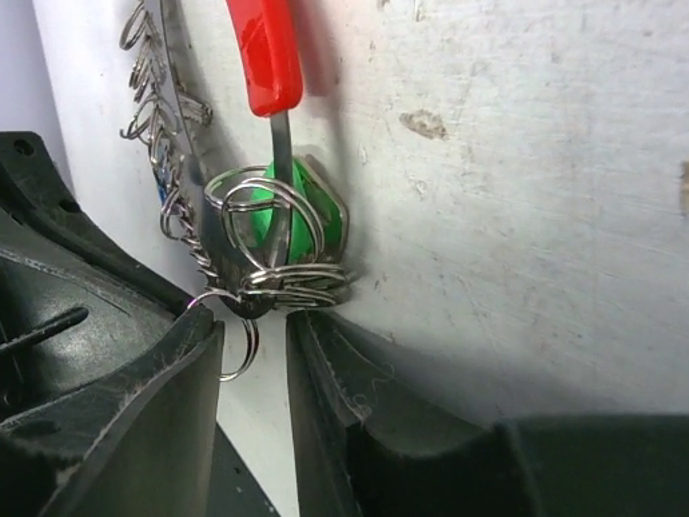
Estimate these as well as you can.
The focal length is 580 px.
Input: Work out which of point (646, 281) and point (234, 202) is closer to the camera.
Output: Point (646, 281)
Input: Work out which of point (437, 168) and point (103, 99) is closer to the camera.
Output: Point (437, 168)
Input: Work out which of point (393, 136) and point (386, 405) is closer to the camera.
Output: Point (386, 405)
